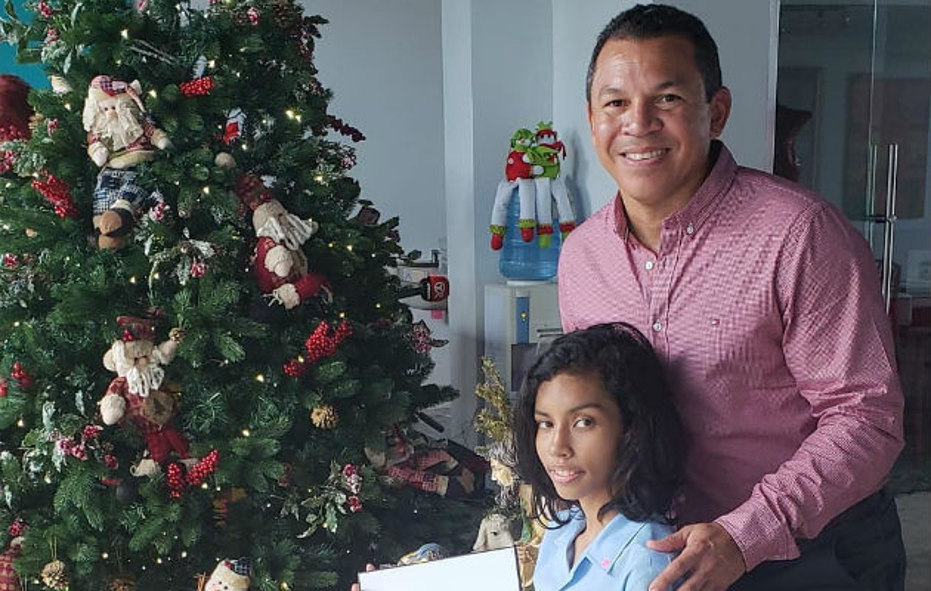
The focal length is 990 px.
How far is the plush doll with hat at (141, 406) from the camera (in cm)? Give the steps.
Edge pixels: (134, 316), (150, 475)
Real span ≈ 39.2 cm
Apparent span = √((150 − 134)² + (475 − 316)²) = 160 px
Distance from the camera = focal length × real span ÷ apparent span = 990 × 39.2 ÷ 160 = 242.6 cm
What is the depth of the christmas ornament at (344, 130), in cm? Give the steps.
Edge pixels: (328, 118), (365, 140)
Real span ≈ 12.8 cm
Apparent span = √((365 − 328)² + (140 − 118)²) = 43 px
Distance from the camera = focal length × real span ÷ apparent span = 990 × 12.8 ÷ 43 = 294.7 cm
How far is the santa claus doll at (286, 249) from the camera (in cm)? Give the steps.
Edge pixels: (258, 176), (286, 310)
Real span ≈ 35.0 cm
Apparent span = √((286 − 258)² + (310 − 176)²) = 137 px
Distance from the camera = focal length × real span ÷ apparent span = 990 × 35.0 ÷ 137 = 252.9 cm
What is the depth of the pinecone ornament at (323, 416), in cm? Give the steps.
Edge pixels: (309, 416), (337, 416)
Real span ≈ 7.2 cm
Apparent span = 337 − 309 = 28 px
Distance from the camera = focal length × real span ÷ apparent span = 990 × 7.2 ÷ 28 = 254.6 cm
